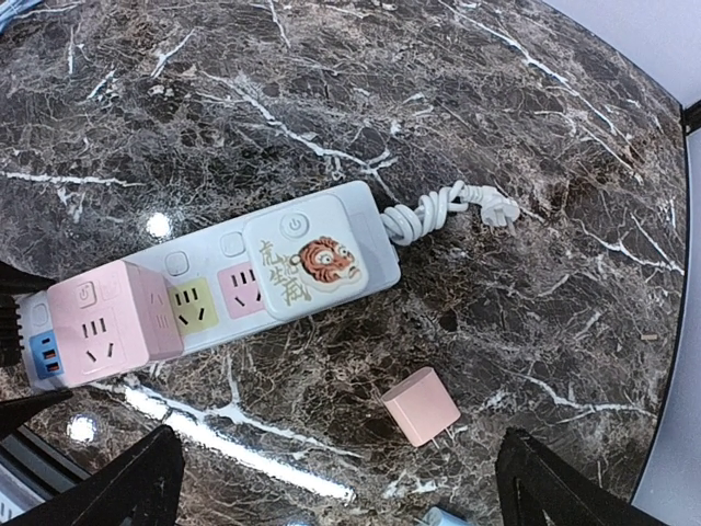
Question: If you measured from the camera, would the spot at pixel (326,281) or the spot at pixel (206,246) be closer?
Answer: the spot at pixel (326,281)

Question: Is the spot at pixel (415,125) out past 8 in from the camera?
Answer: yes

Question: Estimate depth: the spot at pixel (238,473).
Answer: 9.7 in

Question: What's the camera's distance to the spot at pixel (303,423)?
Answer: 10.2 in

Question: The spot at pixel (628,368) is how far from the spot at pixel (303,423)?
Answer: 12.5 in

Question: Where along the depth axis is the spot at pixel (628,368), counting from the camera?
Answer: 11.5 in

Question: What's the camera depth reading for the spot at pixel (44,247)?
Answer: 10.3 in

